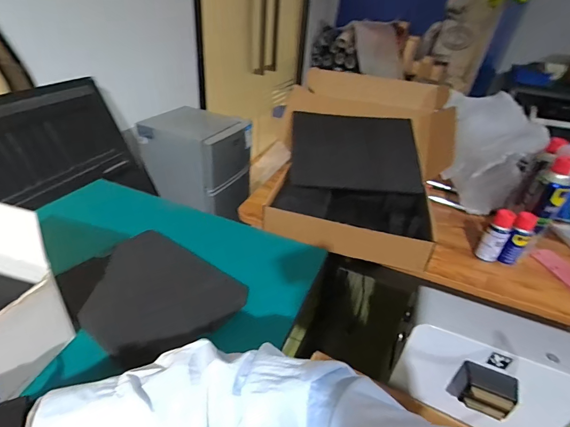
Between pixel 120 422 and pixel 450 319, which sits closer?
pixel 120 422

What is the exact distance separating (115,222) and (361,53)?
2.434 metres

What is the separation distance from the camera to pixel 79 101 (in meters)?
1.137

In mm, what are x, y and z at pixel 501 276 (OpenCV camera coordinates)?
(461, 135, 722)

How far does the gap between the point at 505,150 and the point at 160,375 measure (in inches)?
35.20

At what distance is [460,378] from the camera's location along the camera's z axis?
2.824 ft

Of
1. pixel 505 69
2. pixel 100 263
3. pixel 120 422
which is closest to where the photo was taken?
pixel 120 422

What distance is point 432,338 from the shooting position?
855 mm

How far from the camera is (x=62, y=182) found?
1.036 metres

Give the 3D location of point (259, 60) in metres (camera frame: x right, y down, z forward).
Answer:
(-0.171, -1.023, 2.267)

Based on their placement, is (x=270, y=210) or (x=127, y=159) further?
(x=127, y=159)

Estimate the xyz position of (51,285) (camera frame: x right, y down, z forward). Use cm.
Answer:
(-28.7, 8.9, 41.6)

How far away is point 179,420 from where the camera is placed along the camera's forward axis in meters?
0.239

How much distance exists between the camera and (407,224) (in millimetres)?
770

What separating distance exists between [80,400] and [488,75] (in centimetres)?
266.7

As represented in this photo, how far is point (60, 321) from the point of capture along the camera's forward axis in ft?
1.449

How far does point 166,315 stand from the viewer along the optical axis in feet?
1.678

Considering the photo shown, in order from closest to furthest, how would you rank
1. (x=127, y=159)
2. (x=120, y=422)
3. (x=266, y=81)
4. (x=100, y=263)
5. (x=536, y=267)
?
1. (x=120, y=422)
2. (x=100, y=263)
3. (x=536, y=267)
4. (x=127, y=159)
5. (x=266, y=81)

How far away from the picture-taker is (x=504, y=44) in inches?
79.79

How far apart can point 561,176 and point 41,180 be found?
1.320 meters

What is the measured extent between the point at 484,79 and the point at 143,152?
2.189 metres

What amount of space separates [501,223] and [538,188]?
0.099m
